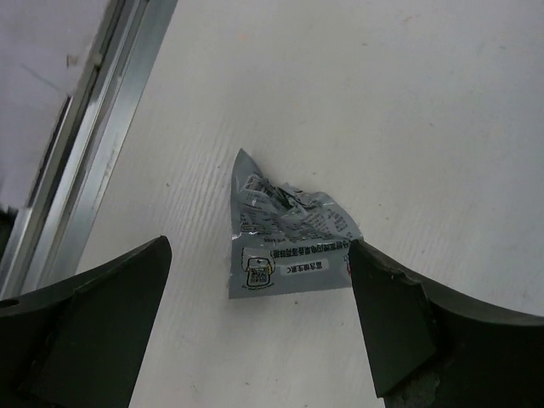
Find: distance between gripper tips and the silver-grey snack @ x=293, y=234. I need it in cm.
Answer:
6.9 centimetres
